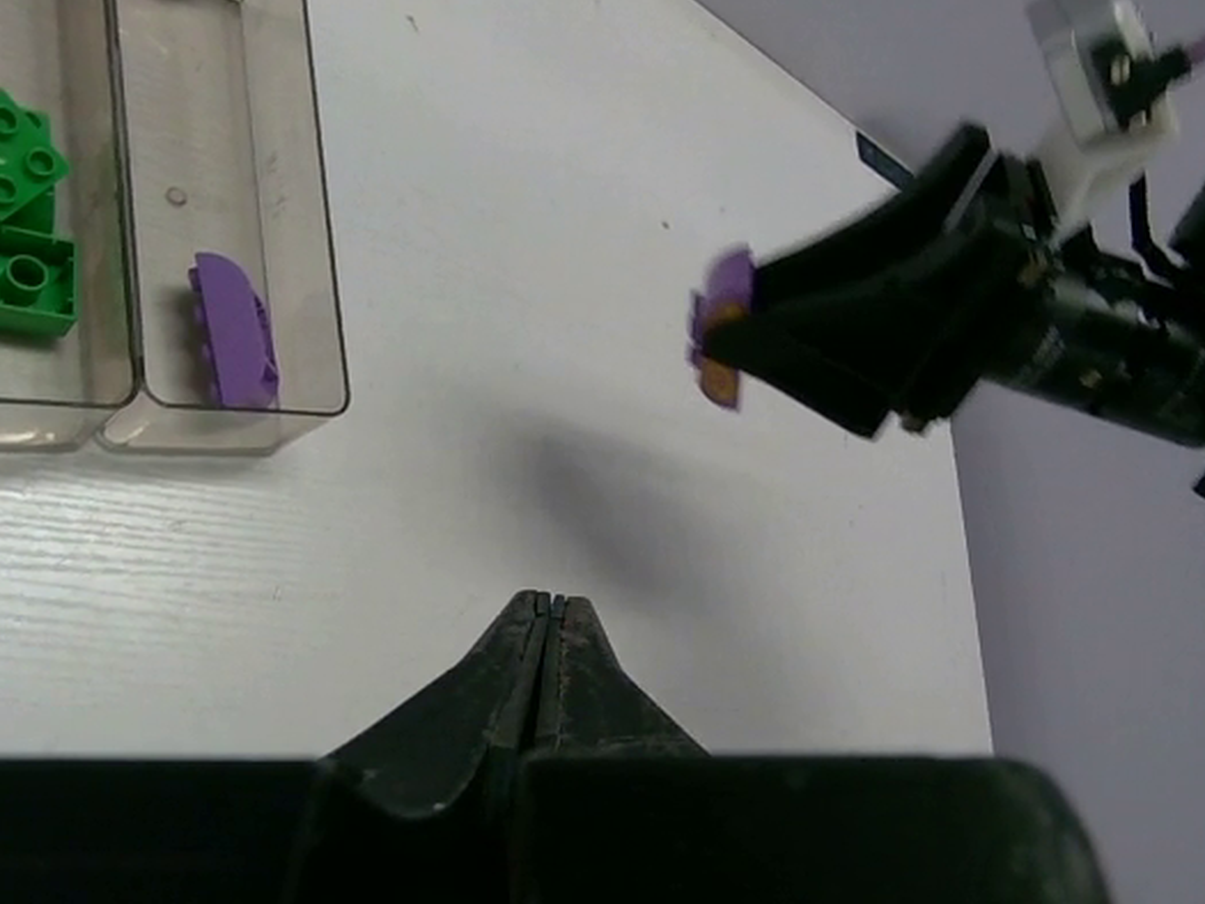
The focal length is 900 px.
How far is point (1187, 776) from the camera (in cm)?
72.5
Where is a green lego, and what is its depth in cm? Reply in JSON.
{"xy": [28, 269], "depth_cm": 32.6}
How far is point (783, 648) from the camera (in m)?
0.61
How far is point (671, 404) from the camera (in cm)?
58.2
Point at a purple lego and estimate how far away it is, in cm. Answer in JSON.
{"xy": [230, 315], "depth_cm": 35.8}
